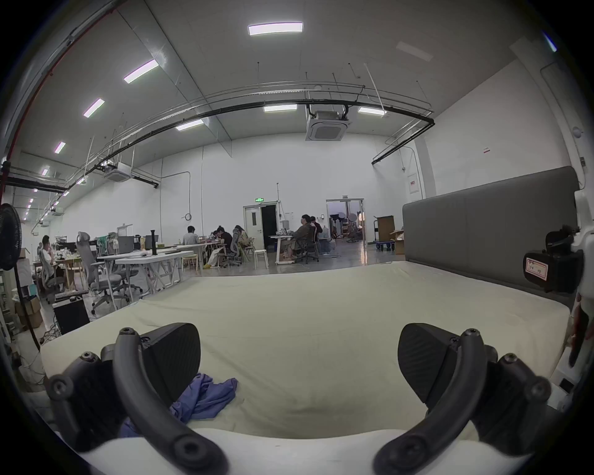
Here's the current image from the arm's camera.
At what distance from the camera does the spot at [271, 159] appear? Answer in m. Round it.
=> Approx. 7.1 m
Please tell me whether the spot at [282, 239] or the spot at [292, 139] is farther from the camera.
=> The spot at [292, 139]
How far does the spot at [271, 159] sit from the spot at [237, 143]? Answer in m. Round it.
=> Approx. 1.9 m
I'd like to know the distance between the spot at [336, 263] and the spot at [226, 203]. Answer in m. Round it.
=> Approx. 5.3 m
